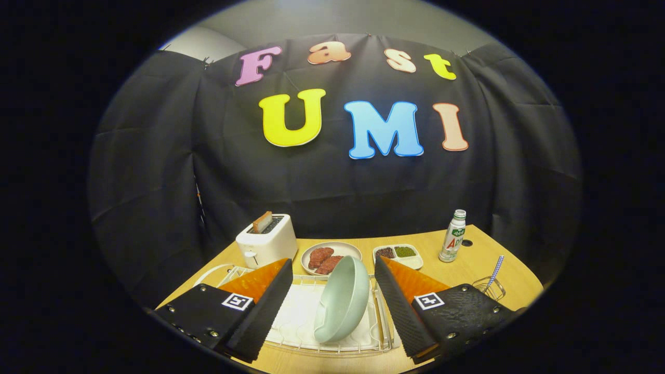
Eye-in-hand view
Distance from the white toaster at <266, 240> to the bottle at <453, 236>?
523 millimeters
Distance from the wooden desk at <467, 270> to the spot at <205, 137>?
1364 millimeters
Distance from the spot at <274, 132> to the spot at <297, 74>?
396 millimeters
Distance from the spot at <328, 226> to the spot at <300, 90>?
781 millimeters
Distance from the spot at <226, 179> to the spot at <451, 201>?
1181 millimeters
